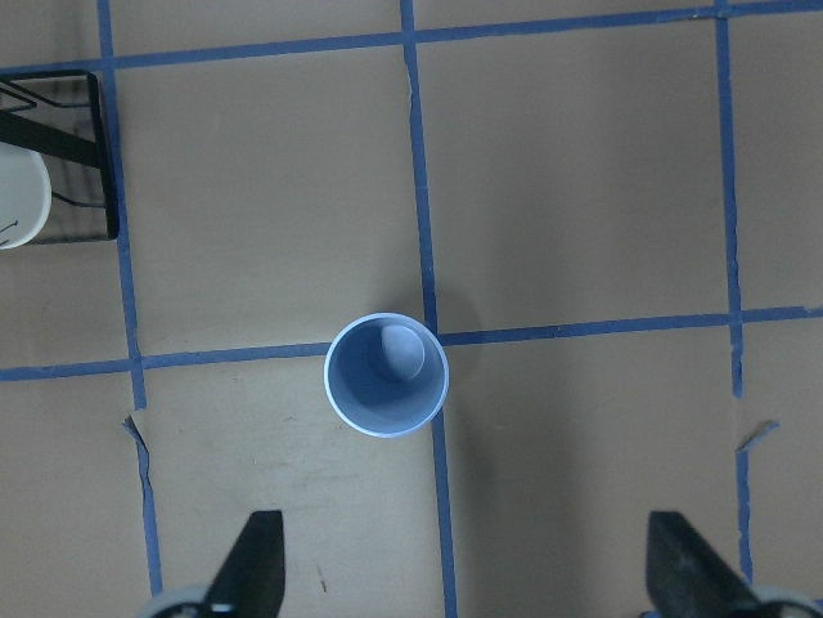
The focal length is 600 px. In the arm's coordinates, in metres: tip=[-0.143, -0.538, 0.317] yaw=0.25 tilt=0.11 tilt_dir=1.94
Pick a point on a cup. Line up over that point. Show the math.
Cup: at (387, 366)
Where the gripper would land: (442, 400)
Offset right in the image ≈ -0.042 m
Offset up in the image ≈ 0.014 m
Image right, in the arm's axes = (cos(yaw), sin(yaw)) = (cos(0.25), sin(0.25)) = (0.969, 0.247)
Image up, in the arm's axes = (-sin(yaw), cos(yaw)) = (-0.247, 0.969)
Move = offset right × image right + offset up × image up = -0.042 × (0.969, 0.247) + 0.014 × (-0.247, 0.969) = (-0.044, 0.003) m
Goal = tip + move = (-0.143, -0.538) + (-0.044, 0.003) = (-0.187, -0.535) m
Distance to move = √((-0.044)² + 0.003²) = 0.044 m
Lined up to begin with (within 0.02 m)? 0.044 ≥ 0.02, so no
